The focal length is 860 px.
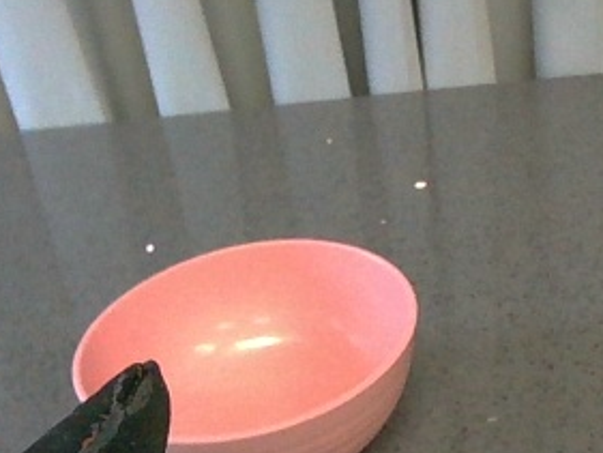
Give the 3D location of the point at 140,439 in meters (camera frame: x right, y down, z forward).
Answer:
(-0.017, 0.023, 0.097)

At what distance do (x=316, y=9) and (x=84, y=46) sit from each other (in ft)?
0.651

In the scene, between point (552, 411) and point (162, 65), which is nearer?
point (552, 411)

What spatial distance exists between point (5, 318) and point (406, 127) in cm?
31.1

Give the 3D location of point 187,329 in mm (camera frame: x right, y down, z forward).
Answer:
(-51, 47, 406)

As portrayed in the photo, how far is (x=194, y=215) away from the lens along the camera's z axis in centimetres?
57.2

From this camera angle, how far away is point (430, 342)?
1.339 ft

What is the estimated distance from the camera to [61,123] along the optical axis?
0.763 m

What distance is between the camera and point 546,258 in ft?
1.495

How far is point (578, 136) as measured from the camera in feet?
1.944

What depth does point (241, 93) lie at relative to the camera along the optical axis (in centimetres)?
75.3

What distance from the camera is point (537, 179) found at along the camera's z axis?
1.777ft

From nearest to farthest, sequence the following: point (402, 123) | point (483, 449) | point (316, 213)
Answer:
1. point (483, 449)
2. point (316, 213)
3. point (402, 123)

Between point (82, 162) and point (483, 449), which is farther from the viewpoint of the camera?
point (82, 162)

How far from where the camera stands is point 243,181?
60.7 cm

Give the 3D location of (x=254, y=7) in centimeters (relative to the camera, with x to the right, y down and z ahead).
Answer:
(-3.8, -18.2, 71.5)

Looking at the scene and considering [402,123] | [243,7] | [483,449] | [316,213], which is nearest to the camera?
[483,449]

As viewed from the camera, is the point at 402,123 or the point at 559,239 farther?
the point at 402,123

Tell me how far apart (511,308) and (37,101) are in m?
0.490

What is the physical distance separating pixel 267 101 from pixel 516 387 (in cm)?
44.7

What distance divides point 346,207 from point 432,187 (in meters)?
0.058

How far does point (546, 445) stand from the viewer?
335 mm

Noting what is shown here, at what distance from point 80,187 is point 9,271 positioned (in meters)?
0.113
